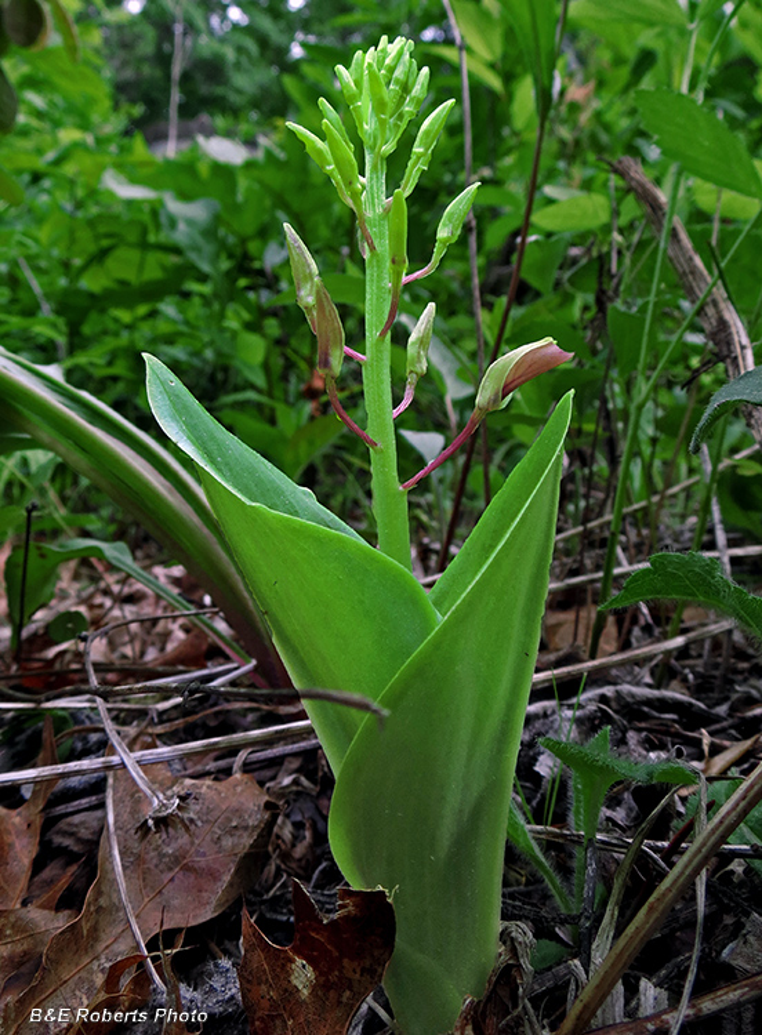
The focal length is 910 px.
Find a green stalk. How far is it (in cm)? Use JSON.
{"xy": [380, 376], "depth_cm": 9.7}
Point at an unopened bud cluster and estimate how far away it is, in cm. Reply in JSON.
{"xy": [380, 131], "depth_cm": 9.6}
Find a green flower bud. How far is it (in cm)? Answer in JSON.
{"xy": [303, 273], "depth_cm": 9.5}
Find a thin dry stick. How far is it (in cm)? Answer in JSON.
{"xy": [123, 886], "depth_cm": 10.8}
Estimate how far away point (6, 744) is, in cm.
15.1
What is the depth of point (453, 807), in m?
0.09
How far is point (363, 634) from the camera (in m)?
0.09
